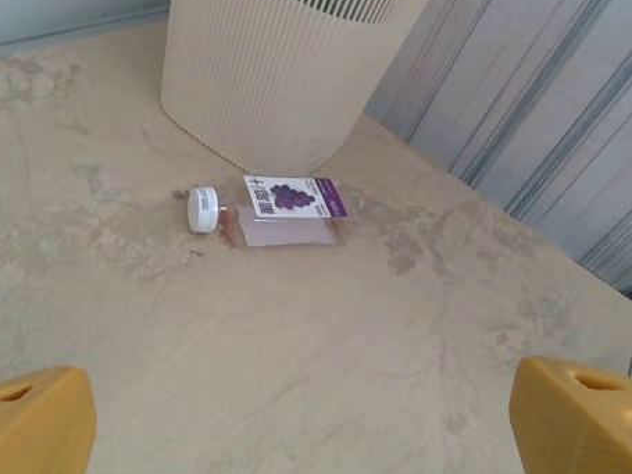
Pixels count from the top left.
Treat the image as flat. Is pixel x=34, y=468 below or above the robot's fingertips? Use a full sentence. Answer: In the image, pixel x=34, y=468 is below the robot's fingertips.
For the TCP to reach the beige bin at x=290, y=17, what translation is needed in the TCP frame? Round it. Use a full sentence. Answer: To bring the fingertips to the beige bin at x=290, y=17, the gripper must move 1 centimetre to the left, 0 centimetres up and 39 centimetres forward.
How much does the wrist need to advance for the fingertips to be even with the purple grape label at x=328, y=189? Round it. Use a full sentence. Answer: Along where the gripper points, the separation between its tips and the purple grape label at x=328, y=189 is 41 centimetres.
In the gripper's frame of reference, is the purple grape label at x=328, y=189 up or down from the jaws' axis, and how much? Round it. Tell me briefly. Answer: It's 16 centimetres down in the gripper's frame.
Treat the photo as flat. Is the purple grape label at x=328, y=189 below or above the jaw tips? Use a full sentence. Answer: In the photo, the purple grape label at x=328, y=189 is above the jaw tips.
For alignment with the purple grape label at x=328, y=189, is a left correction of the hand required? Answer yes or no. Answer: No
